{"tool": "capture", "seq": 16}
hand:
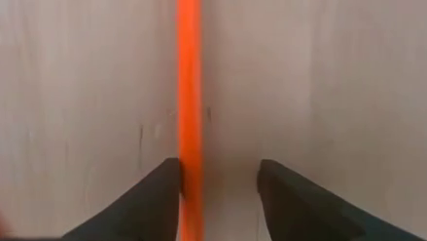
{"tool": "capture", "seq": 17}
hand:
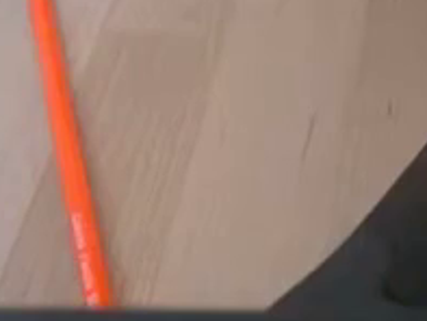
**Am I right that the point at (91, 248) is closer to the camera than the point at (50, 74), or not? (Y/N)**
Y

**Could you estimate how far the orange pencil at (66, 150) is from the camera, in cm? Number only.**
24.3

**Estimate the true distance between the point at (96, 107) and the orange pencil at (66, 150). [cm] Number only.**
1.9

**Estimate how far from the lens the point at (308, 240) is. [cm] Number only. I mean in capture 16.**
7.3

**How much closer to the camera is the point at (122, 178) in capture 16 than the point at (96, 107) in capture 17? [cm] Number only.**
14.1

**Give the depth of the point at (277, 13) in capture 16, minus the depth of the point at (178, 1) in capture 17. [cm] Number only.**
-16.1

